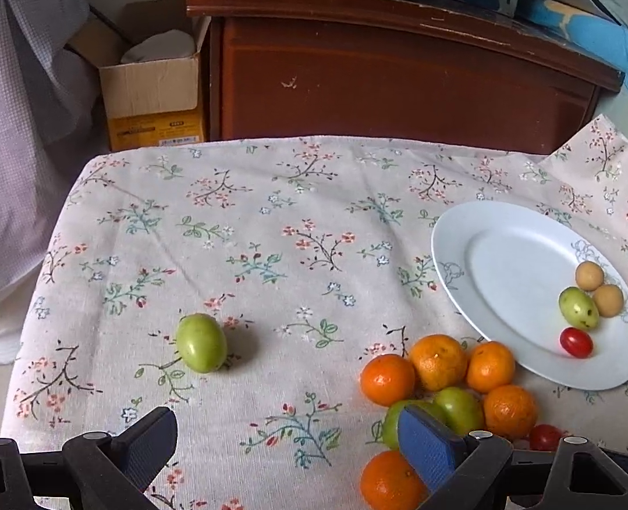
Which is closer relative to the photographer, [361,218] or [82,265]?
[82,265]

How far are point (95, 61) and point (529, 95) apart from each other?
1.730 ft

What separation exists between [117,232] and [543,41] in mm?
452

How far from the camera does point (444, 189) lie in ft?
1.350

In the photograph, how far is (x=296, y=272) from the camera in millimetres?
305

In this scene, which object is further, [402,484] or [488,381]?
[488,381]

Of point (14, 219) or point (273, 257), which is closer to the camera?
point (273, 257)

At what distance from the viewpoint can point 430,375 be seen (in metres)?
0.227

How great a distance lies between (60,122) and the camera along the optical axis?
457 mm

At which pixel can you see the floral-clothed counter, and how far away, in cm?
(288, 233), 33.8 cm

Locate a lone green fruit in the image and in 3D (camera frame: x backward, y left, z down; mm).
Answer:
(201, 342), at (-222, 60, 46)

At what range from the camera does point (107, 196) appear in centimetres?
34.4

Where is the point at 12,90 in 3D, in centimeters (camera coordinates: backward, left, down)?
(-36.8, 32.2, -19.3)

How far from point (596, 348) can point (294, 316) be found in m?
0.233

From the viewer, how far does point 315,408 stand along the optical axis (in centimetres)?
22.5

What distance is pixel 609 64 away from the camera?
409 mm

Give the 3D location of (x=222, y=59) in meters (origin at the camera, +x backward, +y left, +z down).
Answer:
(-0.378, 0.084, -0.189)

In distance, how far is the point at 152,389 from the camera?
0.719 ft

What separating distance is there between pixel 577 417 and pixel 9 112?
1.952ft
